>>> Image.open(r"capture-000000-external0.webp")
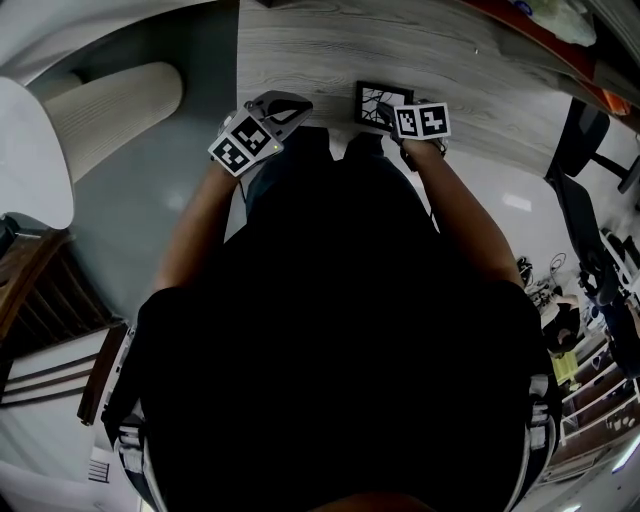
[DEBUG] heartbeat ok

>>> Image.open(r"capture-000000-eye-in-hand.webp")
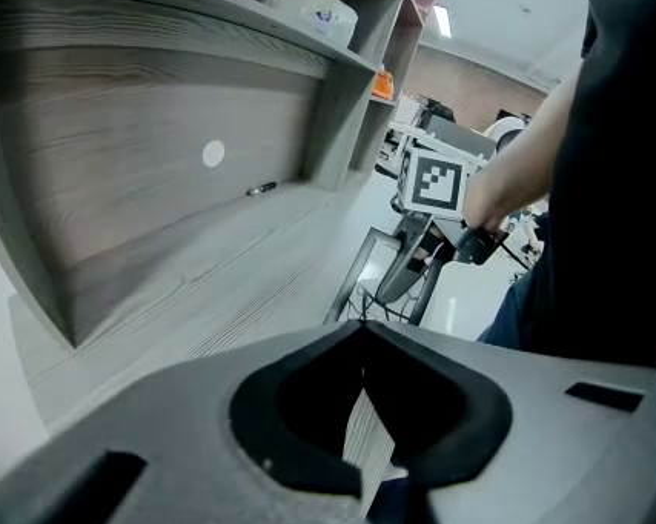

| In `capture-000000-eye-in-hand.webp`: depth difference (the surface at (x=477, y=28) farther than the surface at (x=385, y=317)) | 188.0 centimetres. |
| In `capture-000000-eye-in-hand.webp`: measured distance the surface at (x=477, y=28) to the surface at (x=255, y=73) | 487.3 centimetres. |
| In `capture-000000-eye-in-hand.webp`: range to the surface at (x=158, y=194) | 33.2 centimetres. |
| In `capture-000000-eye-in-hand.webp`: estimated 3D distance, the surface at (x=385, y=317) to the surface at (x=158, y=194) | 39.6 centimetres. |
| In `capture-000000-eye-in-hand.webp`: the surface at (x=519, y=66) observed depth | 259.5 centimetres. |
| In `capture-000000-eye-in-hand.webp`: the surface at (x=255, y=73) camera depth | 32.2 centimetres. |
